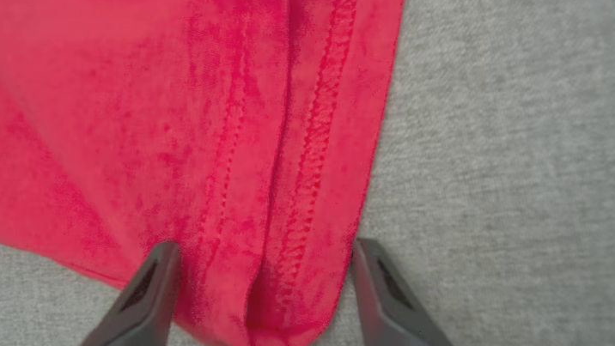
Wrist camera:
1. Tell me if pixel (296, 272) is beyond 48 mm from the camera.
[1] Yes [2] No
1
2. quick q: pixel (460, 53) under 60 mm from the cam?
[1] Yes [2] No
2
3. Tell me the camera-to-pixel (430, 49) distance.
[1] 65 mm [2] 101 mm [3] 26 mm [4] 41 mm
2
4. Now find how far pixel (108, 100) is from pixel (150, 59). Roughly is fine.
16 mm.
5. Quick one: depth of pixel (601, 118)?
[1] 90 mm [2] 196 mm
1
